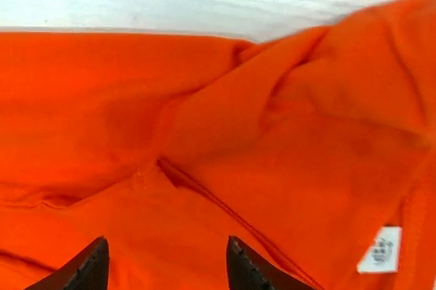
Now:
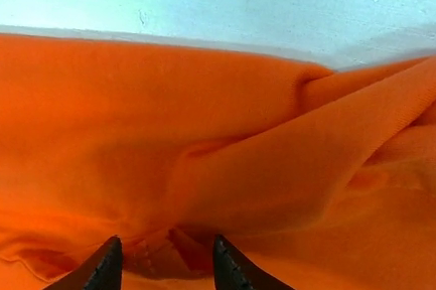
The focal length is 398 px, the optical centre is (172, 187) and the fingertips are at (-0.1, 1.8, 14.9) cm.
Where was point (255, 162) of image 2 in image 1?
[211, 104]
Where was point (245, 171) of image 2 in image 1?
[205, 111]
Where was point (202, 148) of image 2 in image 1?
[177, 100]
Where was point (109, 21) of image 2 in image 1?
[112, 20]
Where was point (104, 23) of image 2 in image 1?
[108, 22]
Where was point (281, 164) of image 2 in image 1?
[228, 103]
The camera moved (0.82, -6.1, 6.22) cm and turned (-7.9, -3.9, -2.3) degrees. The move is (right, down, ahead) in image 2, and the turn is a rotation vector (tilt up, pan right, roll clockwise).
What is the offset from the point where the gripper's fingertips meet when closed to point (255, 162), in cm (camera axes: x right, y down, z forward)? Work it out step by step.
Same point in image 1: (211, 104)
Lens distortion: small
Corrected for the turn = (211, 104) rotated by (7.9, 3.9, 2.3) degrees = (245, 46)
Parallax in y = 46 - 162 = -116 px
Pixels from centre = 46 - 187 = -141 px
Depth = (focal length · move down - pixels from centre · move ahead) / parallax = (398 · (-6.1) - (-141) · 6.22) / (-116) = (-2427.8 - (-877.02)) / (-116) = -1550.78 / (-116) = 13.4 cm
Right of the camera = (x - centre x) · depth / focal length = (255 - 172) · 13.4 / 398 = 2.8 cm
Down from the camera = (y - centre y) · depth / focal length = (162 - 187) · 13.4 / 398 = -0.8 cm
From the fingertips = (right, down, depth) - fingertips = (2.8, -0.8, 13.4) - (-0.1, 1.8, 14.9) = (2.9, -2.6, -1.5) cm
Would closing now pinch that exact spot? no
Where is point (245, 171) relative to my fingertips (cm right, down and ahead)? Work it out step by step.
Same point in image 1: (205, 111)
Lens distortion: small
Corrected for the turn = (205, 111) rotated by (7.9, 3.9, 2.3) degrees = (239, 53)
Parallax in y = 53 - 171 = -118 px
Pixels from centre = 53 - 187 = -134 px
Depth = (focal length · move down - pixels from centre · move ahead) / parallax = (398 · (-6.1) - (-134) · 6.22) / (-118) = (-2427.8 - (-833.48)) / (-118) = -1594.32 / (-118) = 13.5 cm
Right of the camera = (x - centre x) · depth / focal length = (245 - 172) · 13.5 / 398 = 2.5 cm
Down from the camera = (y - centre y) · depth / focal length = (171 - 187) · 13.5 / 398 = -0.5 cm
From the fingertips = (right, down, depth) - fingertips = (2.5, -0.5, 13.5) - (-0.1, 1.8, 14.9) = (2.6, -2.3, -1.4) cm
Would closing now pinch that exact spot? no
